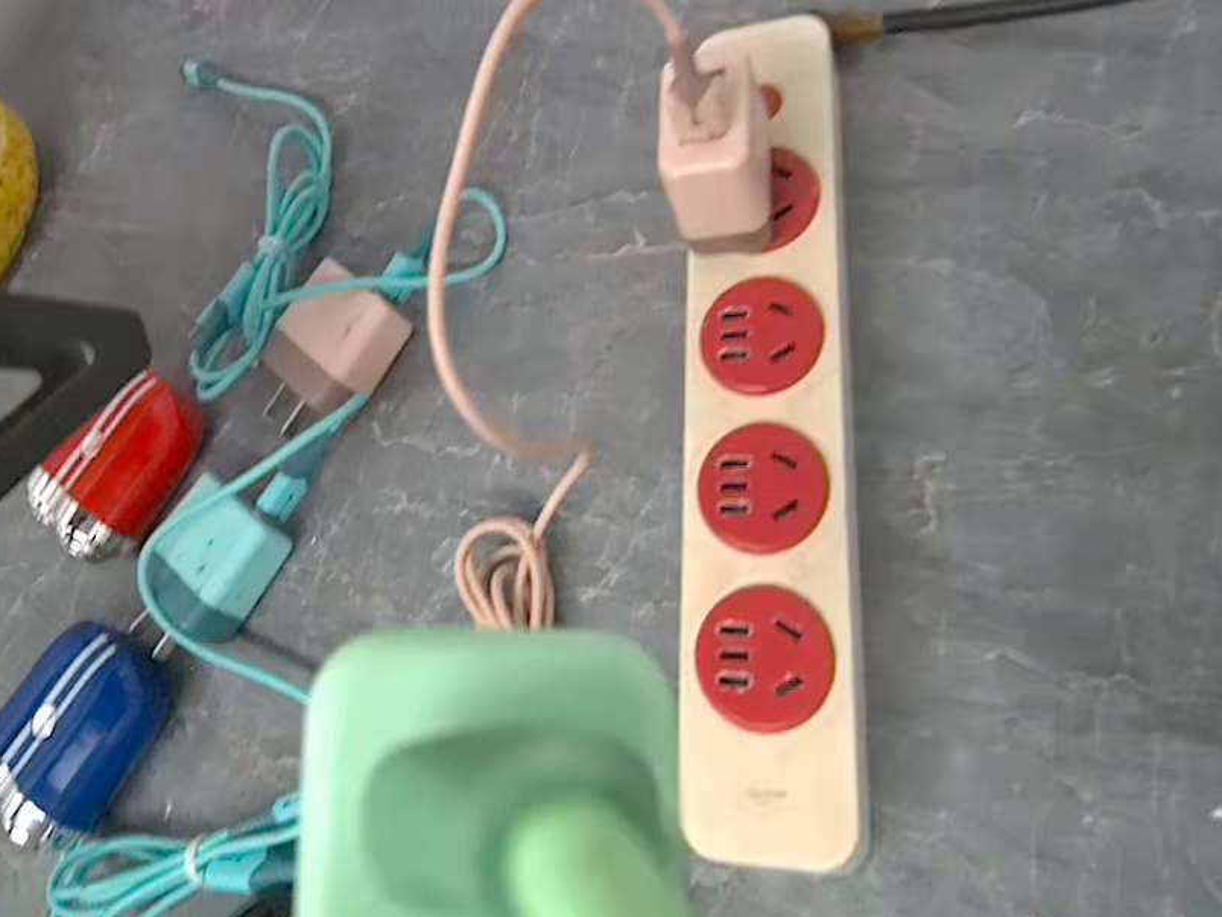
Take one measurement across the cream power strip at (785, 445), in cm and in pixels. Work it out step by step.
Actual size ~ 4.7 cm
Opposite edges: (682, 449), (849, 443)
Size in pixels = sqrt((849 - 682)**2 + (449 - 443)**2) = 167 px
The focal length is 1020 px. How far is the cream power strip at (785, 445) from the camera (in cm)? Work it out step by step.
Distance = focal length * actual size / size in pixels = 1020 * 4.7 / 167 = 28.7 cm
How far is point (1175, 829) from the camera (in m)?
0.250
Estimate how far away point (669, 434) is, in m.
0.342
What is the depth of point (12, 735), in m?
0.363
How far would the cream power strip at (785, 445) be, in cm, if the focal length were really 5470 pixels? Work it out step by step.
Distance = focal length * actual size / size in pixels = 5470 * 4.7 / 167 = 153.9 cm
